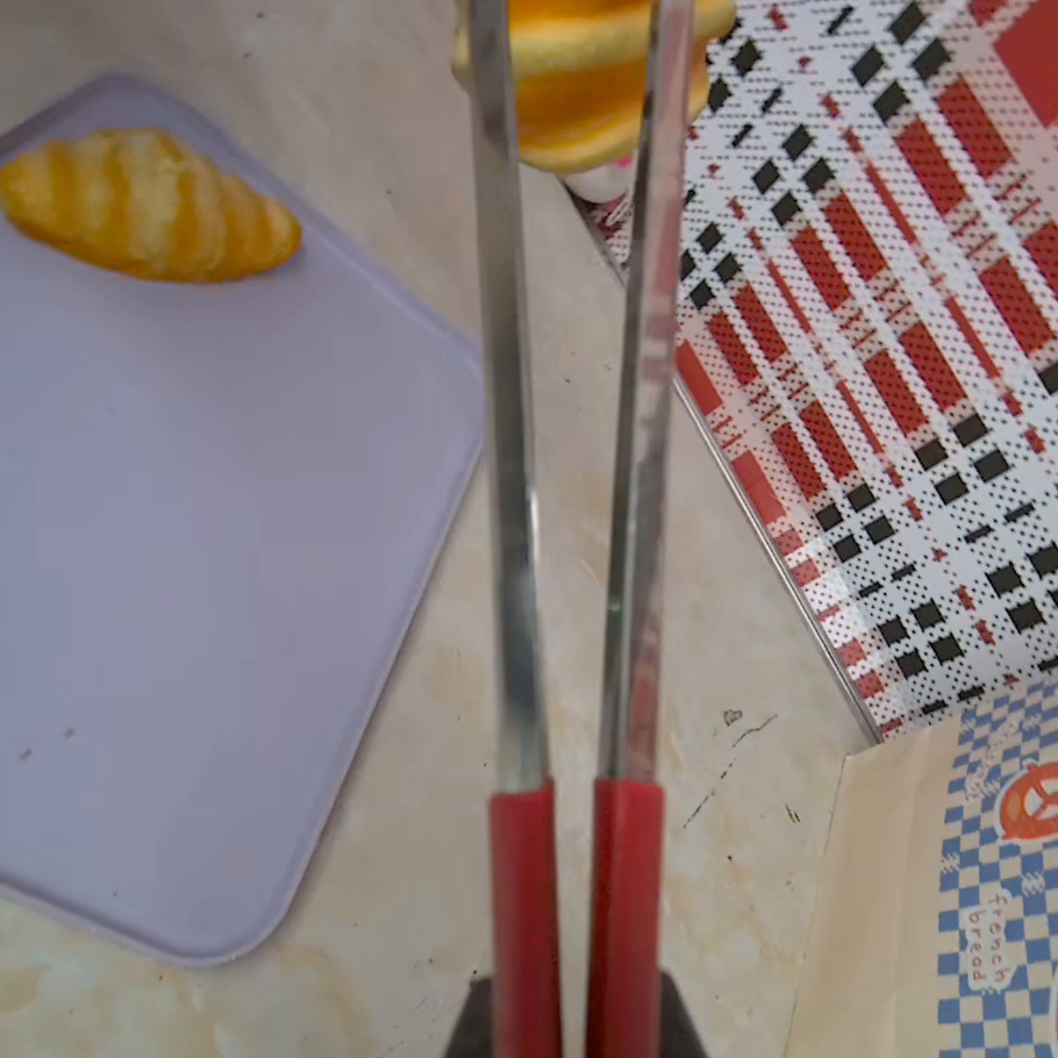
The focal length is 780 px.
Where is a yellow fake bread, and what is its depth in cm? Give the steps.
Location: (119, 197)
Endpoints: (128, 273), (169, 135)
Size in pixels = √((169 - 128)² + (273 - 135)²) = 144 px
Physical size ≈ 6.5 cm
Distance from the camera = focal length × physical size / size in pixels = 780 × 6.5 / 144 = 35.2 cm
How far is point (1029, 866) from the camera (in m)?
0.409
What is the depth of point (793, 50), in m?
0.613
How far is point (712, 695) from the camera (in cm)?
54.8
